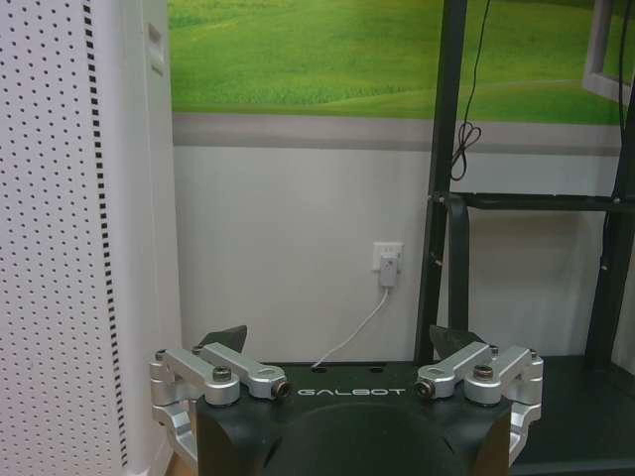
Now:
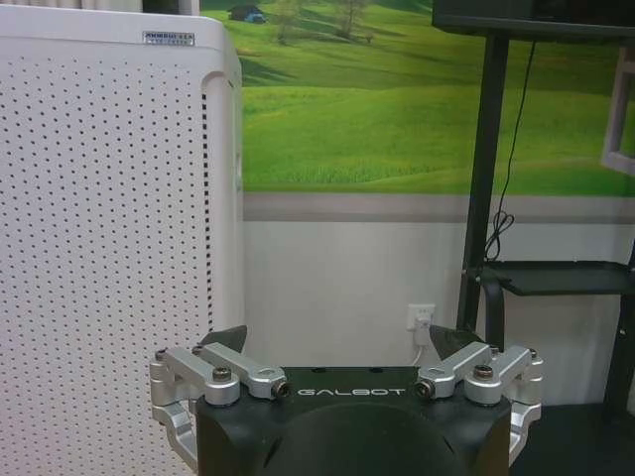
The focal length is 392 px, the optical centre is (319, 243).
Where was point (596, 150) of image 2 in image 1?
[577, 71]
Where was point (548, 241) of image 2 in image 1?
[525, 174]
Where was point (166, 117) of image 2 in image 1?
out of view
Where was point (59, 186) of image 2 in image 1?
out of view
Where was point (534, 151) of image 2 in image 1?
[508, 71]
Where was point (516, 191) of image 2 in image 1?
[488, 116]
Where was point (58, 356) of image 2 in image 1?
out of view
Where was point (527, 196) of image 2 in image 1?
[501, 123]
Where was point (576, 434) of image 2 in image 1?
[554, 382]
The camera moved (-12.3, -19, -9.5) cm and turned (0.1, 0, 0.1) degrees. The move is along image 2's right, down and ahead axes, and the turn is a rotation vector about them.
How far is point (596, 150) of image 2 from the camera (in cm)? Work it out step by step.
In image 1: (577, 71)
Lens distortion: small
With the camera's turn undone = (577, 71) rotated by (-0.1, 0, -0.1) degrees = (577, 71)
Parallax in y = 71 − 150 = -79 px
Pixels from centre = 71 − 243 = -172 px
Depth = (focal length × move down − pixels from centre × move ahead) / parallax = (392 × (-19) − (-172) × (-9.5)) / (-79) = (-7448 − 1634) / (-79) = -9082 / (-79) = 115.0 cm
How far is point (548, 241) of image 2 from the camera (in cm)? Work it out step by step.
In image 1: (525, 174)
Lens distortion: small
With the camera's turn undone = (525, 174) rotated by (-0.1, 0, -0.1) degrees = (525, 174)
Parallax in y = 174 − 241 = -67 px
Pixels from centre = 174 − 243 = -69 px
Depth = (focal length × move down − pixels from centre × move ahead) / parallax = (392 × (-19) − (-69) × (-9.5)) / (-67) = (-7448 − 655.5) / (-67) = -8103.5 / (-67) = 120.9 cm
